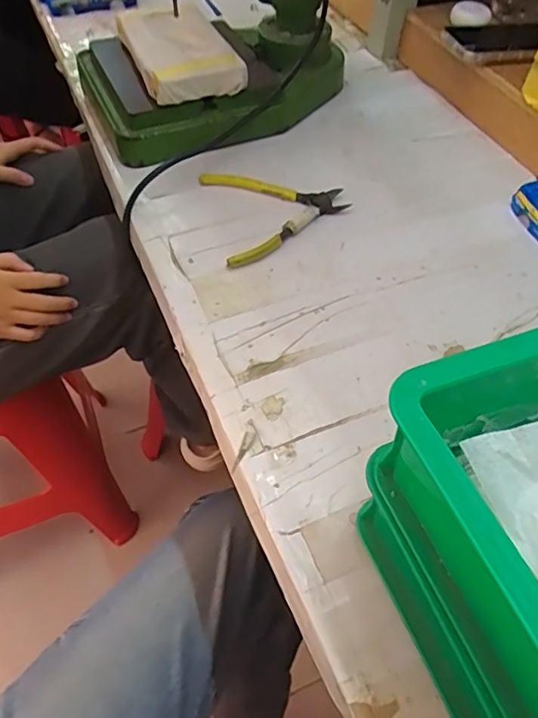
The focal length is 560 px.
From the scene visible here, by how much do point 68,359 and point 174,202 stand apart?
9.55 inches

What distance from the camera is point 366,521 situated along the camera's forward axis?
36.2 centimetres

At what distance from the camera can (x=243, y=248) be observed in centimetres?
53.3

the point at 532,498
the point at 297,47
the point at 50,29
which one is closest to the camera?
the point at 532,498

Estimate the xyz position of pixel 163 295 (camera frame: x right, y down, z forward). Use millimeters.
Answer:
(-94, -56, 503)

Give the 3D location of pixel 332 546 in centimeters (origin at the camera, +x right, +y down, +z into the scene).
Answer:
(4.1, 12.2, 36.7)

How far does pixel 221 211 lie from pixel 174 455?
0.760 metres

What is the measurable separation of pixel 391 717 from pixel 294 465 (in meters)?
0.160

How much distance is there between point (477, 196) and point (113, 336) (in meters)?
0.450

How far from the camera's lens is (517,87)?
2.076ft

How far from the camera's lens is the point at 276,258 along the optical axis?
20.77 inches

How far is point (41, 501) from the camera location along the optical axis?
3.068ft

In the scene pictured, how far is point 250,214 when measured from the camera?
0.557m

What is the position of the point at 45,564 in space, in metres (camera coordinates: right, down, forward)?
(-0.441, 0.405, 1.112)

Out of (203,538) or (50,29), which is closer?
(203,538)

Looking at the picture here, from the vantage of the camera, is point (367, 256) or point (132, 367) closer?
point (367, 256)

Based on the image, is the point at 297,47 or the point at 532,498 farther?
the point at 297,47

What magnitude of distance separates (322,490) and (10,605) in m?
0.961

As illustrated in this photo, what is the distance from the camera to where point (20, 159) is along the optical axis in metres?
0.757

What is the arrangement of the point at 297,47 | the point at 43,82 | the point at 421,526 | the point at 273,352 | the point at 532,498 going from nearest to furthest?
the point at 532,498
the point at 421,526
the point at 273,352
the point at 297,47
the point at 43,82

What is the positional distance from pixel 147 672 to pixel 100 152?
547 mm

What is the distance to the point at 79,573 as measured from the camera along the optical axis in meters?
1.131

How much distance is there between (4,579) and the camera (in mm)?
1088
